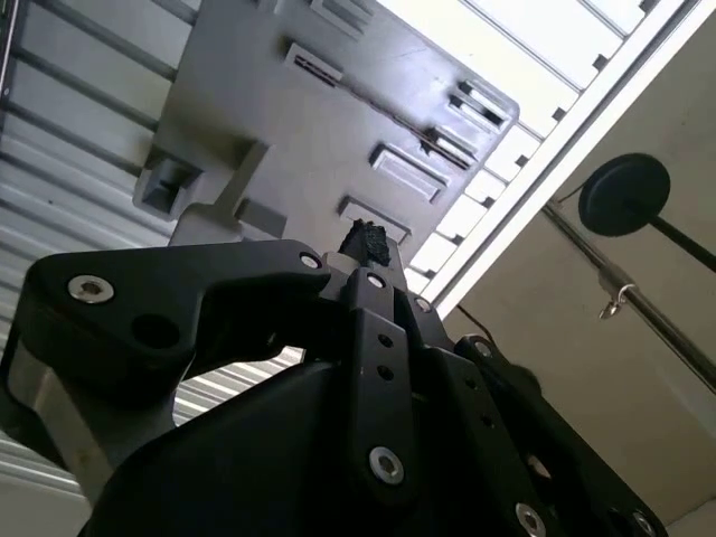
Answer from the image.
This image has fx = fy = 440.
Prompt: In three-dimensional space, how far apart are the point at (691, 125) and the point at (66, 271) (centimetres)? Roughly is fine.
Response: Approximately 140cm.

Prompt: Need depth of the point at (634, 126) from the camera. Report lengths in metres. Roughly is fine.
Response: Close to 1.09m.

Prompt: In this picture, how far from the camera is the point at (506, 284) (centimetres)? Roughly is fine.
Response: Around 136cm.

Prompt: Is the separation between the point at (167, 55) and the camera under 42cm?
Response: Yes

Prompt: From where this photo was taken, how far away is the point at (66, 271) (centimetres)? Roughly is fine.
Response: Close to 7cm.

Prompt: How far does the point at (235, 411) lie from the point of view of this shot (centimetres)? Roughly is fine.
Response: The point at (235, 411) sits about 7cm away.

